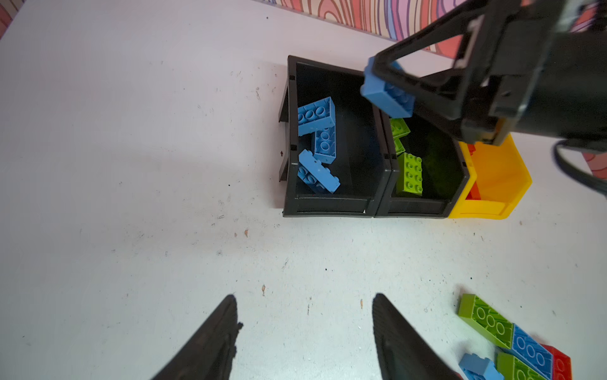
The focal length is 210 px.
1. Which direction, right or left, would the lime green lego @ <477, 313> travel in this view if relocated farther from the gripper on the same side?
Right.
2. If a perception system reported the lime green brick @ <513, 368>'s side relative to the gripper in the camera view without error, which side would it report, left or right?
Right.
